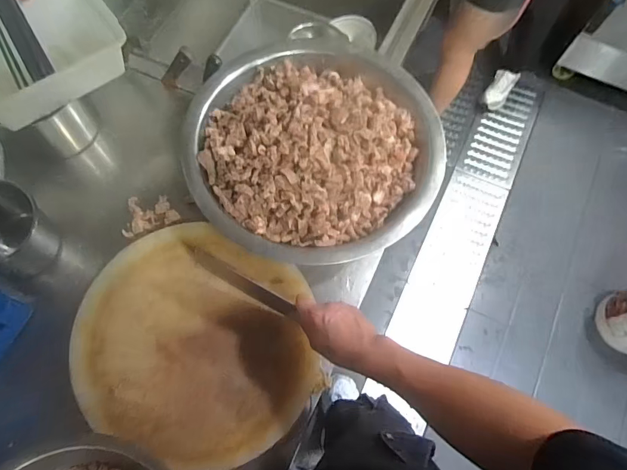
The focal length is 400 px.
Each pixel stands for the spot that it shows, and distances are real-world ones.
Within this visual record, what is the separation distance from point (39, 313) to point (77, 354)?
156 mm

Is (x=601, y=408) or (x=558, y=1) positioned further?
(x=558, y=1)

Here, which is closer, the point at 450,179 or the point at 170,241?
the point at 170,241

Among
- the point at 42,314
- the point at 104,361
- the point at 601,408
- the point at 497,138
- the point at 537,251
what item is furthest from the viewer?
the point at 497,138

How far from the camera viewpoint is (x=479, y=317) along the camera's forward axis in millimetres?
1500

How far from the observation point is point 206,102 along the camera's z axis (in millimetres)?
724

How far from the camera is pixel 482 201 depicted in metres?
1.675

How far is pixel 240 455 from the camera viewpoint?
1.828 ft

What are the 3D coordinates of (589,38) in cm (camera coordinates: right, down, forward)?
(107.3, -76.2, 179.0)

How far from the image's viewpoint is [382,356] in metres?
0.495

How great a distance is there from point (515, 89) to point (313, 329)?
1.716 meters

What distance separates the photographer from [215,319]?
65.4 centimetres

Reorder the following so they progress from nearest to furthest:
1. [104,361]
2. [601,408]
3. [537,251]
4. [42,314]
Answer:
1. [104,361]
2. [42,314]
3. [601,408]
4. [537,251]

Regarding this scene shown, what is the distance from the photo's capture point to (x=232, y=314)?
65.6cm

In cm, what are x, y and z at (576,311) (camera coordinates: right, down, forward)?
(92.3, 28.2, 150.7)

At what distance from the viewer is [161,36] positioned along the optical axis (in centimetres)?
95.8

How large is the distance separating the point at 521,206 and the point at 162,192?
1.460 m

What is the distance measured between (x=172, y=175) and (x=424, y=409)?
63.4 centimetres

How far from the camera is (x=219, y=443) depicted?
56.6 centimetres

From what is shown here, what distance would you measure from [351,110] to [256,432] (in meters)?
0.538

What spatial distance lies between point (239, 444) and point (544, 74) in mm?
1948

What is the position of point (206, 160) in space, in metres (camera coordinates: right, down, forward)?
(-0.191, -0.129, 0.691)

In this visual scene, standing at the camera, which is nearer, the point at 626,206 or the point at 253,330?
the point at 253,330
